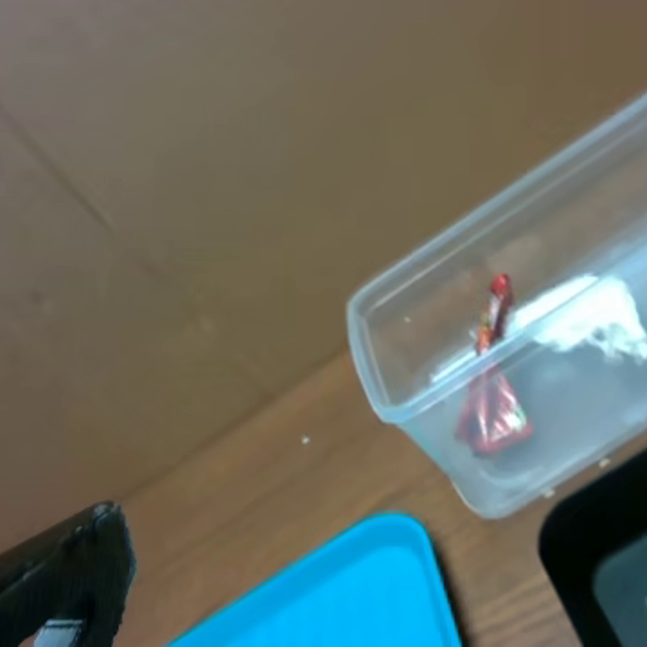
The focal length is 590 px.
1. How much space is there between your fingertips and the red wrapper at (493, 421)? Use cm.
around 22.9 cm
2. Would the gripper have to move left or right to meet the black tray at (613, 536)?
right
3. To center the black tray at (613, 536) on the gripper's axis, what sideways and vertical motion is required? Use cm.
10.1 cm to the right / 14.3 cm down
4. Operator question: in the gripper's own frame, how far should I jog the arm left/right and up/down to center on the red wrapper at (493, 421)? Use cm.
4.6 cm to the right / 11.0 cm down
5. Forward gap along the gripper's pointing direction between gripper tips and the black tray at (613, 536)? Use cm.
around 14.5 cm
